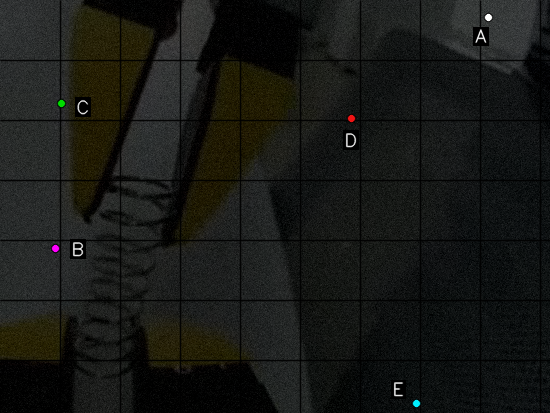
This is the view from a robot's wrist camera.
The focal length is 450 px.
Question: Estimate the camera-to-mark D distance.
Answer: 13.7 in

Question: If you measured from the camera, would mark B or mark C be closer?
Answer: mark B

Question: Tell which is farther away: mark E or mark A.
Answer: mark A

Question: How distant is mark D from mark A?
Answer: 164.7 in

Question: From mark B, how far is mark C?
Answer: 8.2 in

